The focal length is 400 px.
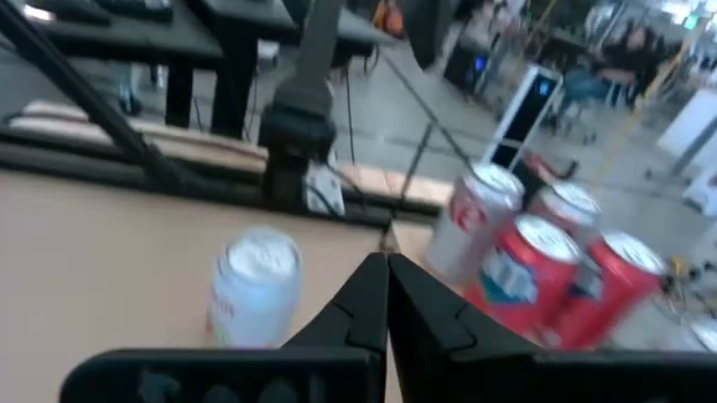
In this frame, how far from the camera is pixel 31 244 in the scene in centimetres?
37.7

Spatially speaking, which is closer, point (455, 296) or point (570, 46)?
point (455, 296)

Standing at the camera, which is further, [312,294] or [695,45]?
[695,45]

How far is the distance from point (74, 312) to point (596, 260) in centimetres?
45.6

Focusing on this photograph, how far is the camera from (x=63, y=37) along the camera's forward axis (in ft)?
2.219

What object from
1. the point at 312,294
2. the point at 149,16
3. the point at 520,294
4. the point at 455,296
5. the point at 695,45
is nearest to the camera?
the point at 455,296

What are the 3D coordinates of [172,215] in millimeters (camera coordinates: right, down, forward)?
(-221, 17, 470)

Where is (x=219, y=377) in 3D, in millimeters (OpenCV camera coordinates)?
(-12, 15, 33)

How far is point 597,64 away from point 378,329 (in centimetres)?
522.5

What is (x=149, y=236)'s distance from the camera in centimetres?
43.1

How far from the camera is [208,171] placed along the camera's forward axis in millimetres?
540

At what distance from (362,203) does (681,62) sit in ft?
16.939

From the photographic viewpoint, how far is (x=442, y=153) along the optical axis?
125.29 inches

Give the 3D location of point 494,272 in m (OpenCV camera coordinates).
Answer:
(0.112, 0.059, 0.334)

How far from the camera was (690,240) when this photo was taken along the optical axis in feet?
11.095

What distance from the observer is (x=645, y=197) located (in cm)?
400.7

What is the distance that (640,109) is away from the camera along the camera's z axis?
14.712 feet

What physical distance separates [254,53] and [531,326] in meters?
0.760

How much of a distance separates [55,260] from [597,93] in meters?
5.187

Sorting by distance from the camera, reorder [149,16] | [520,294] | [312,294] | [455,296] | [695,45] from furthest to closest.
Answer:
[695,45] → [149,16] → [312,294] → [520,294] → [455,296]

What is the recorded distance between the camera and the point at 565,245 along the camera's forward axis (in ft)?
1.093

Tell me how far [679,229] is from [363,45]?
380.3cm
